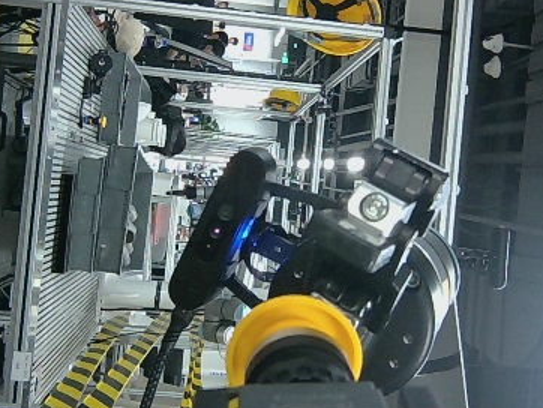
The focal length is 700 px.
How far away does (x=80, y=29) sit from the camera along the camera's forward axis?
213.0 centimetres

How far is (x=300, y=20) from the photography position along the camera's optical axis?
2056mm

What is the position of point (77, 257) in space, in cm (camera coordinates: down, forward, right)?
(16.8, 219.2, -61.3)

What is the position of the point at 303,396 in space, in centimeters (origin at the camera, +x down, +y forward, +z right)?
(3.9, 14.1, 0.6)

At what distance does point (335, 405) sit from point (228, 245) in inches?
8.27

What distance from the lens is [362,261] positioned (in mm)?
213

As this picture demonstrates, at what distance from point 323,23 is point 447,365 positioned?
1763 mm

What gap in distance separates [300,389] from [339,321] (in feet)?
0.198

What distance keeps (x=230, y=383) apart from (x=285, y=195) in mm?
162

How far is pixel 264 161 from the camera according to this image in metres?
0.349

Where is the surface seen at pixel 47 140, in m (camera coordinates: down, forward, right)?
(-0.175, 1.896, -0.617)

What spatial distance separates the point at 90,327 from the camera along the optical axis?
2984mm

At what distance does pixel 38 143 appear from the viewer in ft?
6.165

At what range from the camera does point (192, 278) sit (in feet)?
1.159

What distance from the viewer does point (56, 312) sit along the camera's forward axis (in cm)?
221.4

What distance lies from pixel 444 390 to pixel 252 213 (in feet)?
0.611

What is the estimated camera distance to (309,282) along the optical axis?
0.274 metres
